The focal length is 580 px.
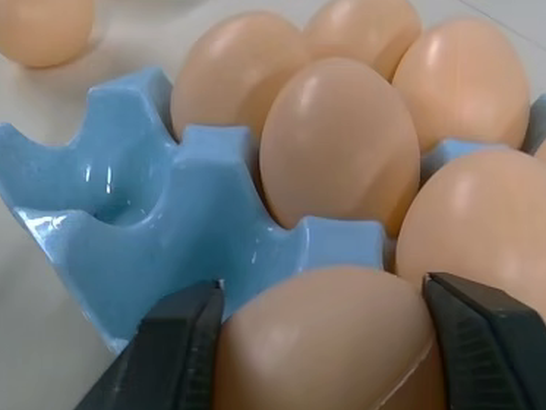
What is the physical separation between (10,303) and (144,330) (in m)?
0.099

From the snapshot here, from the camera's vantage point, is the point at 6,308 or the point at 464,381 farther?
the point at 6,308

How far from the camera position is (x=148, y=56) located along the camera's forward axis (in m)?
0.260

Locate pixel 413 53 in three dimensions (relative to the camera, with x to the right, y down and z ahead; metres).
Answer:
(0.043, -0.047, 0.181)

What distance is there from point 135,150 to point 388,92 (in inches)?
2.80

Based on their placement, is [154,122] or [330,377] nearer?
[330,377]

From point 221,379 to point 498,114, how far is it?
4.71 inches

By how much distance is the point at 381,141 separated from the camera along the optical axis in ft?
0.441

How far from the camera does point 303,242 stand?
0.386 ft

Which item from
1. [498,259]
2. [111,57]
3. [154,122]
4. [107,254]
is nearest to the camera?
[498,259]

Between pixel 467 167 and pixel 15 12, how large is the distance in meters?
0.187

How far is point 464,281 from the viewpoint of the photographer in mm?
90

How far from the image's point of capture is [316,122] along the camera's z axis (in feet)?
0.444

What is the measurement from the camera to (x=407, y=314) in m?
0.086

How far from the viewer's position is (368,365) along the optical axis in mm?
79

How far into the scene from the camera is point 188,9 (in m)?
0.295

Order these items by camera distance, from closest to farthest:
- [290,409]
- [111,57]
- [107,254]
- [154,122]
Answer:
1. [290,409]
2. [107,254]
3. [154,122]
4. [111,57]

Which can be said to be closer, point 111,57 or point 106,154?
point 106,154

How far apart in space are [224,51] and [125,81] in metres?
0.031

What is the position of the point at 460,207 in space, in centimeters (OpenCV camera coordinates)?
(3.5, 0.0, 10.7)

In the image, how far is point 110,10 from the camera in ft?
0.945

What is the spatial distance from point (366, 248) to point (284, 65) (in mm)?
70

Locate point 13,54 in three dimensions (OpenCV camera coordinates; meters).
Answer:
(-0.102, -0.059, 0.235)
